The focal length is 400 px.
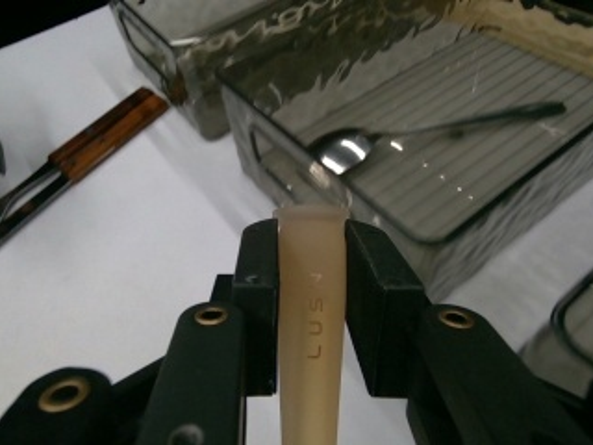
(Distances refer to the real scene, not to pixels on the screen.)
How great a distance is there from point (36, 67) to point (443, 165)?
390 mm

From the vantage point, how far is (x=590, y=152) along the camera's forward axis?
19.7cm

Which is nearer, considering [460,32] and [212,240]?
[212,240]

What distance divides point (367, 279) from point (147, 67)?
31.1 cm

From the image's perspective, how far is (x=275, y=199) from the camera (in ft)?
0.81

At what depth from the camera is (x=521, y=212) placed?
0.19 metres

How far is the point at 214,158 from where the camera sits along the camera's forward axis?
0.933 feet

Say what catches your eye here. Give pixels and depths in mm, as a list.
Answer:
- beige plastic handle (308, 306): 84 mm
- dark-handled spoon (506, 117): 281 mm

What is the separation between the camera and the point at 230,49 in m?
0.25

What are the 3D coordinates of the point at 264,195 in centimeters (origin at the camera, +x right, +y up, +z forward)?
(-2.1, 1.7, 25.9)

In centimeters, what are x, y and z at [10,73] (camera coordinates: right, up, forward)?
(-28.5, 14.9, 38.0)

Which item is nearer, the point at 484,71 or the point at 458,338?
the point at 458,338

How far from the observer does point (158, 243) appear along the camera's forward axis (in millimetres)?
244

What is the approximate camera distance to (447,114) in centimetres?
29.0

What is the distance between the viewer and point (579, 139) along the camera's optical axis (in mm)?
167

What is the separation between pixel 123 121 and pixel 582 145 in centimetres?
28.9

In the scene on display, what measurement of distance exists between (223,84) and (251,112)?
2.7cm

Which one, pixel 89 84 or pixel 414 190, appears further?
pixel 89 84
